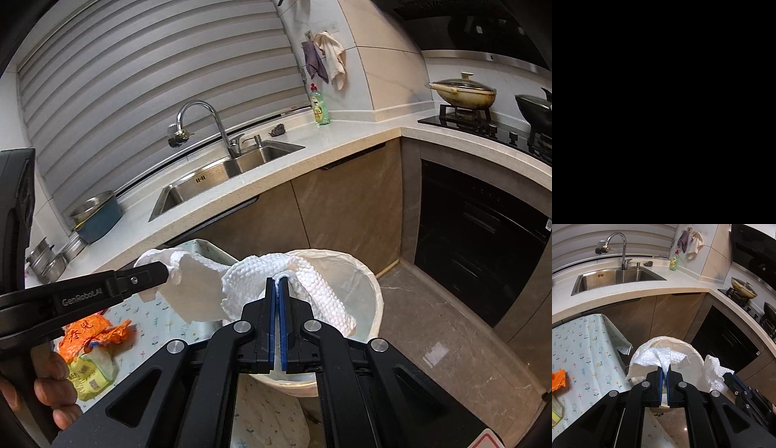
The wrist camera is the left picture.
Input: Pixel <394, 263> is it farther from camera than the round trash bin at <374, 293>? Write 1 for yes and 0 for no.
Output: 1
Input: How far from the camera would you say pixel <213, 234> is? Roughly is fine.
Output: 594 millimetres.
Input: How far would I have to move to get from pixel <452, 218> to the round trash bin at <374, 293> in a straight line? Roughly is fine.
Output: 659 millimetres.
